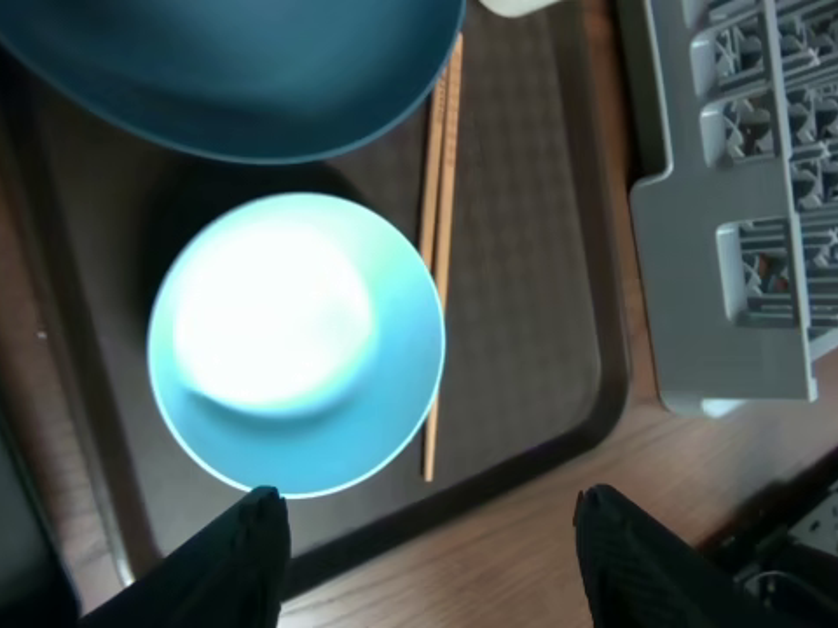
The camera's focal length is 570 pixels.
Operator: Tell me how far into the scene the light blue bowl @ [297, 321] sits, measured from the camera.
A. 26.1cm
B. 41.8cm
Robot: A. 26.1cm
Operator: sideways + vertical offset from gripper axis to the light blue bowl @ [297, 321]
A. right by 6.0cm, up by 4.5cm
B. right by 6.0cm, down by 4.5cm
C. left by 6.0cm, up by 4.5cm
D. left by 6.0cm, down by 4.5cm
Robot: D. left by 6.0cm, down by 4.5cm
